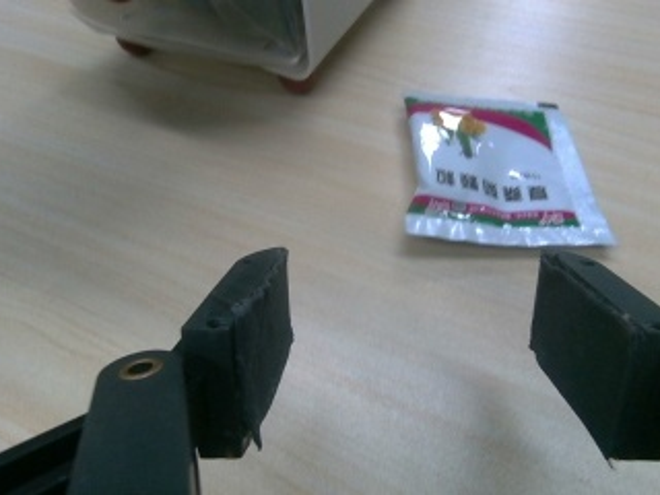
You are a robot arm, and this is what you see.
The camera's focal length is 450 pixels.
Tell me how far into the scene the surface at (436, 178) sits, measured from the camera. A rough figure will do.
16 centimeters.
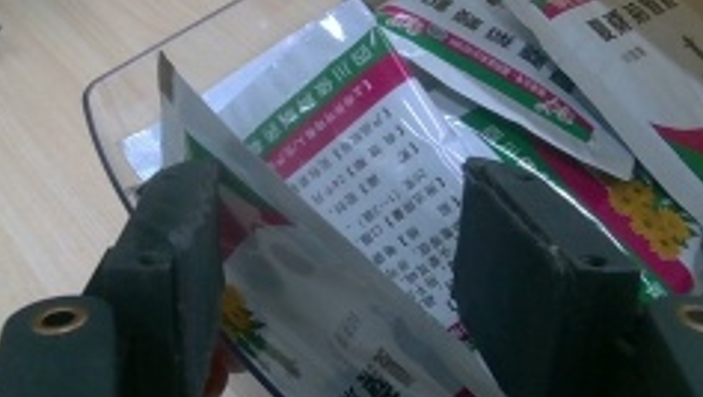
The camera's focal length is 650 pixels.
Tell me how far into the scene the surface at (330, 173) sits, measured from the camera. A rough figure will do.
13 centimeters.
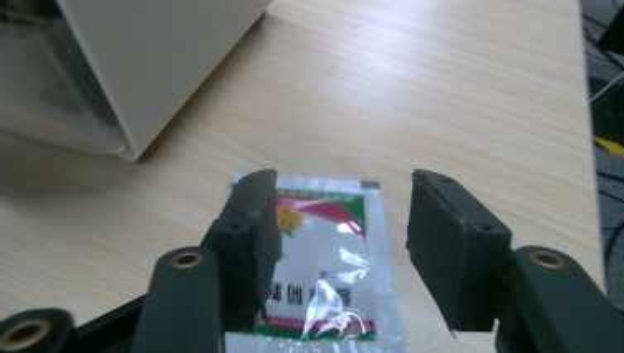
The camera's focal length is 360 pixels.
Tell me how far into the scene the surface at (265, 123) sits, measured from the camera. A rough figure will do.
19 centimeters.
